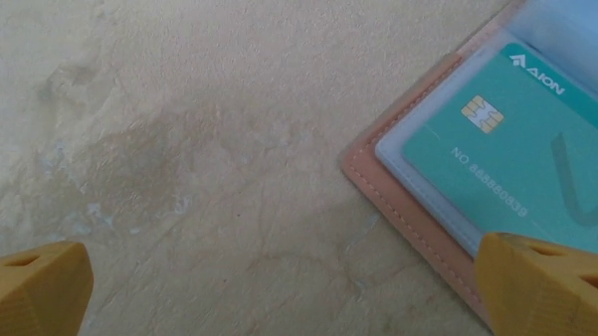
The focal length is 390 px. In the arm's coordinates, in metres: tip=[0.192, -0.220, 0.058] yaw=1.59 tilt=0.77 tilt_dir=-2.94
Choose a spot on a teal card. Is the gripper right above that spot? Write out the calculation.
Teal card: pixel (508, 150)
Where the gripper would land: (300, 248)
Gap right in the image ≈ 0.067 m
Gap up in the image ≈ 0.030 m
Image right, in the arm's axes = (cos(yaw), sin(yaw)) = (cos(1.59), sin(1.59)) = (-0.019, 1.000)
Image up, in the arm's axes = (-sin(yaw), cos(yaw)) = (-1.000, -0.019)
Move = gap right × image right + gap up × image up = 0.067 × (-0.019, 1.000) + 0.030 × (-1.000, -0.019) = (-0.031, 0.066) m
New position = tip + move = (0.192, -0.220) + (-0.031, 0.066) = (0.161, -0.154) m
Length of the move = √((-0.031)² + 0.066²) = 0.073 m
Lined up (within 0.02 m)? 0.073 ≥ 0.02, so no
